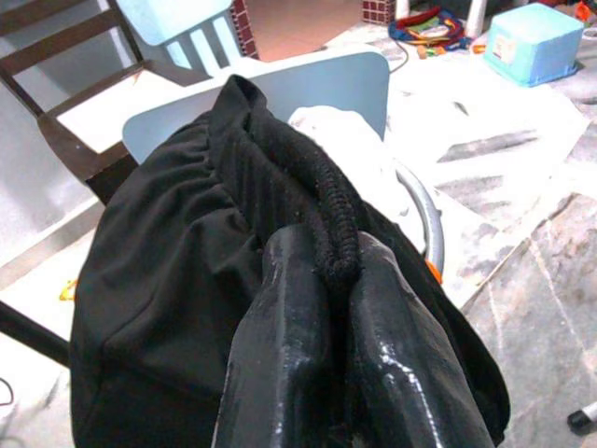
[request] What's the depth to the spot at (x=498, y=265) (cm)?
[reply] about 94.0 cm
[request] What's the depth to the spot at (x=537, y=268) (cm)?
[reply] about 91.8 cm
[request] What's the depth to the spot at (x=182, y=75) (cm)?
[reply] about 96.4 cm
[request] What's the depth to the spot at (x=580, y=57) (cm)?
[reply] about 143.8 cm
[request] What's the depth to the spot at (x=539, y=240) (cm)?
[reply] about 96.6 cm
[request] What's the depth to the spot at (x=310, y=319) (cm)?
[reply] about 6.1 cm
